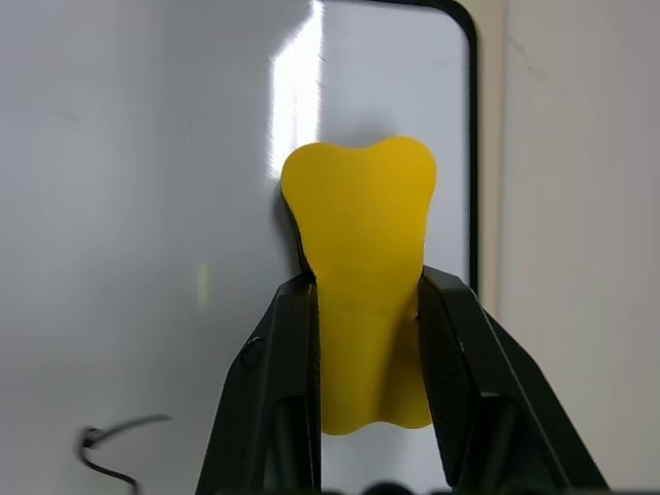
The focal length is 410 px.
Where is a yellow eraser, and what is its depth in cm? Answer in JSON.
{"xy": [362, 236], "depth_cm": 9.0}
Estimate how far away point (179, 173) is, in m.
0.103
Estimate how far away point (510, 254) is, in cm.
12.4
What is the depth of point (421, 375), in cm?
9.4
